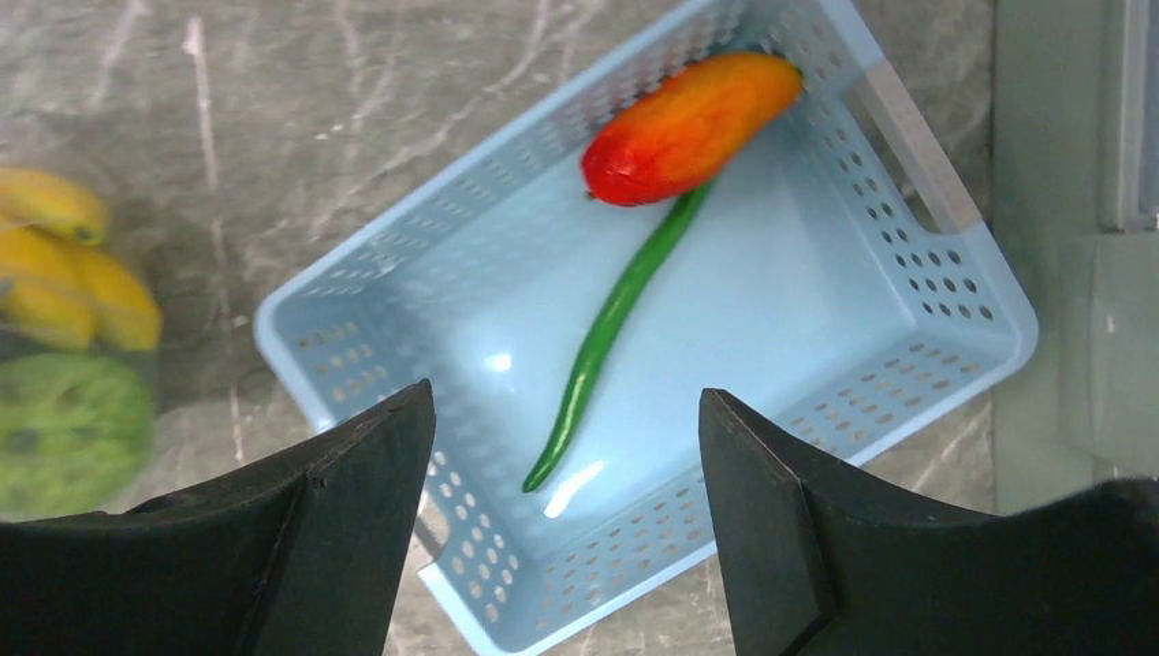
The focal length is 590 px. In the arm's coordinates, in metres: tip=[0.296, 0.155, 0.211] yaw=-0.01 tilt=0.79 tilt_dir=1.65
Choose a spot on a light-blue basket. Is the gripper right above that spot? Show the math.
Light-blue basket: pixel (823, 308)
Going straight down, the gripper lands at: (610, 331)
Gap right in the image ≈ 0.120 m
Gap up in the image ≈ 0.013 m
Image right, in the arm's axes = (cos(yaw), sin(yaw)) = (cos(-0.01), sin(-0.01)) = (1.000, -0.010)
Image up, in the arm's axes = (-sin(yaw), cos(yaw)) = (0.010, 1.000)
Move = gap right * image right + gap up * image up = 0.120 * (1.000, -0.010) + 0.013 * (0.010, 1.000) = (0.120, 0.012) m
New position = tip + move = (0.296, 0.155) + (0.120, 0.012) = (0.416, 0.167) m
Distance to move = sqrt(0.120^2 + 0.012^2) = 0.121 m
Lined up (within 0.02 m)? 0.121 >= 0.02, so no
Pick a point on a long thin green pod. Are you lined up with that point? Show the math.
Long thin green pod: pixel (662, 242)
Going straight down, the gripper lands at: (610, 331)
Gap right in the image ≈ 0.029 m
Gap up in the image ≈ 0.049 m
Image right, in the arm's axes = (cos(yaw), sin(yaw)) = (cos(-0.01), sin(-0.01)) = (1.000, -0.010)
Image up, in the arm's axes = (-sin(yaw), cos(yaw)) = (0.010, 1.000)
Move = gap right * image right + gap up * image up = 0.029 * (1.000, -0.010) + 0.049 * (0.010, 1.000) = (0.029, 0.049) m
New position = tip + move = (0.296, 0.155) + (0.029, 0.049) = (0.325, 0.204) m
Distance to move = sqrt(0.029^2 + 0.049^2) = 0.057 m
Lined up (within 0.02 m)? 0.057 >= 0.02, so no
